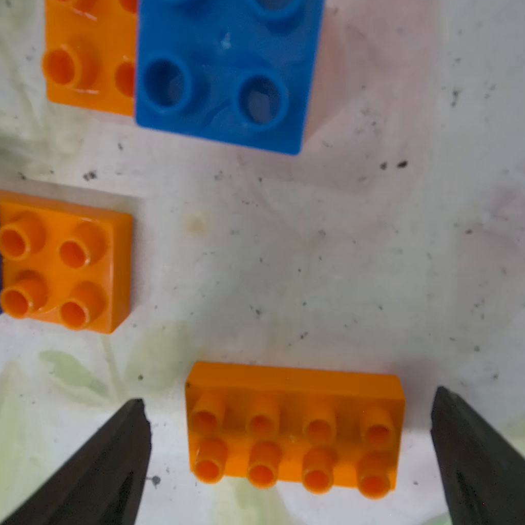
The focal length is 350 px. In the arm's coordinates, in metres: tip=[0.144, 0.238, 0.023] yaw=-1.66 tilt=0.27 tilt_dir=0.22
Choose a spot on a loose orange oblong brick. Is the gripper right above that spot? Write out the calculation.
Loose orange oblong brick: at (293, 430)
Where the gripper would land: (292, 404)
Offset right in the image: about 0.001 m
Offset up in the image: about -0.008 m
Image right, in the arm's axes = (cos(yaw), sin(yaw)) = (cos(-1.66), sin(-1.66)) = (-0.089, -0.996)
Image up, in the arm's axes = (-sin(yaw), cos(yaw)) = (0.996, -0.089)
Move = offset right * image right + offset up * image up = 0.001 * (-0.089, -0.996) + (-0.008) * (0.996, -0.089) = (-0.008, 0.000) m
New position = tip + move = (0.144, 0.238) + (-0.008, 0.000) = (0.136, 0.238) m
Distance to move = sqrt((-0.008)^2 + 0.000^2) = 0.008 m
Lined up (within 0.02 m)? 0.008 < 0.02, so yes
